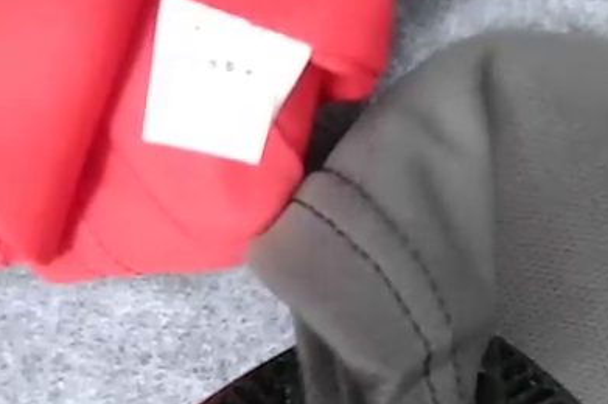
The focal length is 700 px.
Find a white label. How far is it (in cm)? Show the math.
Position in the image: (220, 78)
Edges: (150, 65), (287, 94)
Span in pixels = sqrt((287 - 150)**2 + (94 - 65)**2) = 140 px
Physical span ~ 1.6 cm
Depth = focal length * physical span / span in pixels = 700 * 1.6 / 140 = 8.0 cm
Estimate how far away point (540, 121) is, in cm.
11.8
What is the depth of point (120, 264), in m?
0.12
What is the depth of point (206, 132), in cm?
8.6
